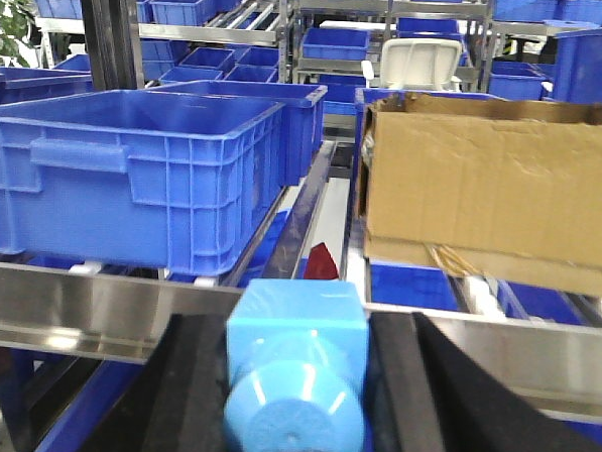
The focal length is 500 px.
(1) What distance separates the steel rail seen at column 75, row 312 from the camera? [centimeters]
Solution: 51.8 centimetres
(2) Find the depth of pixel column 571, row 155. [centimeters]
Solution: 52.8 centimetres
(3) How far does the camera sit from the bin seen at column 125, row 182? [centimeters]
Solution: 53.2 centimetres
